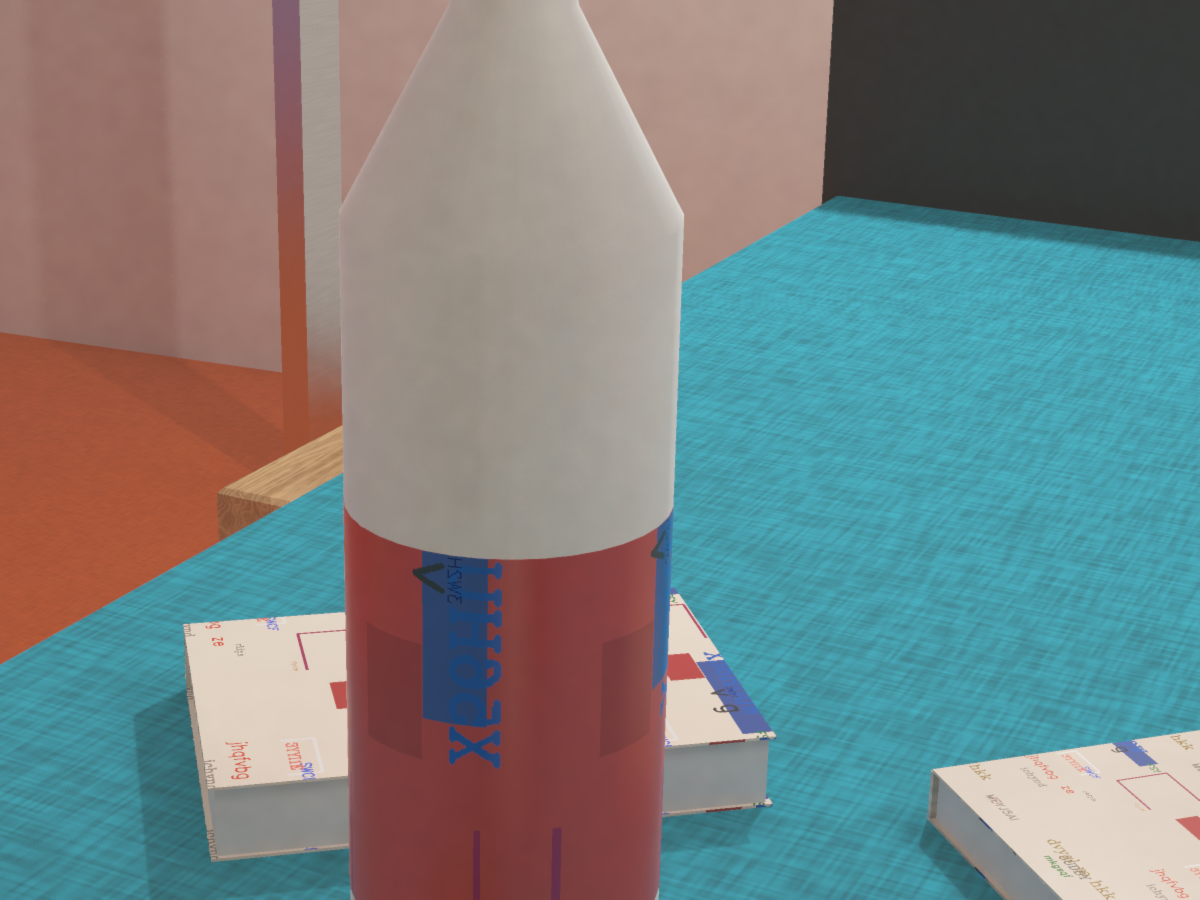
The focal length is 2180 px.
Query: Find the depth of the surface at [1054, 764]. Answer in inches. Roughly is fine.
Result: about 29 in
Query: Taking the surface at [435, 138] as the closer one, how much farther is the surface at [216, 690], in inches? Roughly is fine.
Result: about 9 in
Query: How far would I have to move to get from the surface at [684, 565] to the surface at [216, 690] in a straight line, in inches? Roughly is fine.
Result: about 10 in
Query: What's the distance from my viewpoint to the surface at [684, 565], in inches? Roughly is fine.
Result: about 37 in
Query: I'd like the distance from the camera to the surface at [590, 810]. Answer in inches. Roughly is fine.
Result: about 23 in
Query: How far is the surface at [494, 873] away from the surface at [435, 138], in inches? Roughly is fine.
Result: about 8 in
